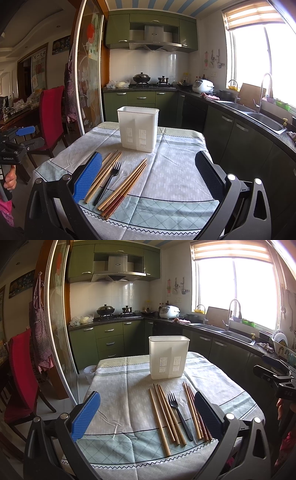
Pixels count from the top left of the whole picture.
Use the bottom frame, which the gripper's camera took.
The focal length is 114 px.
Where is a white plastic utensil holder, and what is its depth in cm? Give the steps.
Position in the image: (169, 358)
Edges: (169, 335), (170, 378)
Apparent span = sqrt((170 - 169)^2 + (378 - 335)^2) = 43 px
Real span: about 16.5 cm
Depth = focal length * real span / apparent span = 114 * 16.5 / 43 = 43.7 cm
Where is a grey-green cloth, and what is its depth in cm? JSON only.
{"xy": [118, 402], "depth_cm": 32.8}
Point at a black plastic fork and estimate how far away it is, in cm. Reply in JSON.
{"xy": [178, 415], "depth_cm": 28.1}
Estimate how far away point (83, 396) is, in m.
1.233
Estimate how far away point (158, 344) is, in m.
0.366
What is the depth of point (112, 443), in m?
0.204
